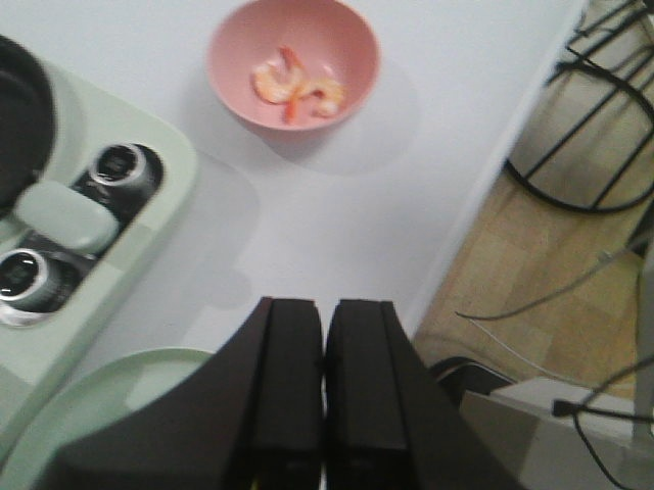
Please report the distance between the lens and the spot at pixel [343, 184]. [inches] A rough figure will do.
16 inches
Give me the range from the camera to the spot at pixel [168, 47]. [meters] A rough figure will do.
0.45 meters
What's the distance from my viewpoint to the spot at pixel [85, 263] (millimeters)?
309 millimeters
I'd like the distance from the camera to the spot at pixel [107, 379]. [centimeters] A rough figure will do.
33 centimeters
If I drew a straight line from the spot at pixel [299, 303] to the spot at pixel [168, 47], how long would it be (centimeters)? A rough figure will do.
41 centimeters
